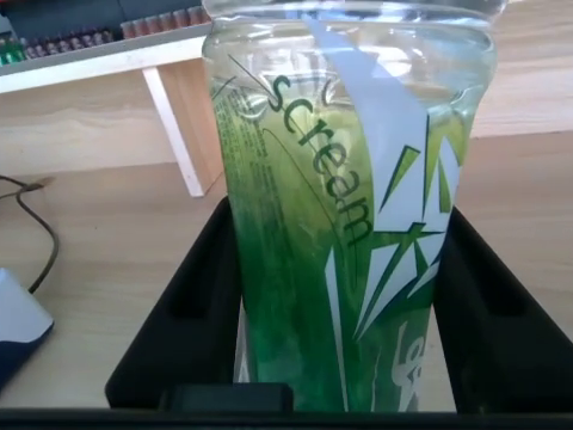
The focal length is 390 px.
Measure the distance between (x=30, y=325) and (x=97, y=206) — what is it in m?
0.20

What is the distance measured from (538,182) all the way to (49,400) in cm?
42.4

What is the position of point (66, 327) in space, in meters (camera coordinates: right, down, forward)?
(-0.178, 0.092, 0.327)

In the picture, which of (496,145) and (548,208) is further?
(496,145)

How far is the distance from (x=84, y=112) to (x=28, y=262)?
22.0cm

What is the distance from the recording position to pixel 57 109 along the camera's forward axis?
54.8 centimetres

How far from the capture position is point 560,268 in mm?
252

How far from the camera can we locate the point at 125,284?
350mm

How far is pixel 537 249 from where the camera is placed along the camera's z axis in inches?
10.70

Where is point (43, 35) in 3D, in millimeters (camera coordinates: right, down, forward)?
(-1319, -982, 2206)

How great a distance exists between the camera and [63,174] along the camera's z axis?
0.61m

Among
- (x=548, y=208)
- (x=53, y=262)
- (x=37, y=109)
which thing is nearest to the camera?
(x=548, y=208)

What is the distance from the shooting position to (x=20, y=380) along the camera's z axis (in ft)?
0.97

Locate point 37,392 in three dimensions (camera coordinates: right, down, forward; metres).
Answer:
(-0.173, 0.124, 0.282)

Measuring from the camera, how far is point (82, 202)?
507mm

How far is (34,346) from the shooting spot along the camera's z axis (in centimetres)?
31.2

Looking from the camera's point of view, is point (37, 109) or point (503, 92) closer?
point (503, 92)

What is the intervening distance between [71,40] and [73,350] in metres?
2.24

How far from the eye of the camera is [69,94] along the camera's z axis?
525 millimetres

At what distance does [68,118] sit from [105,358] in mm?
392

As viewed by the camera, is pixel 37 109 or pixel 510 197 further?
pixel 37 109

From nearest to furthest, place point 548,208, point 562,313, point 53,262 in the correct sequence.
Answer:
point 562,313 → point 548,208 → point 53,262
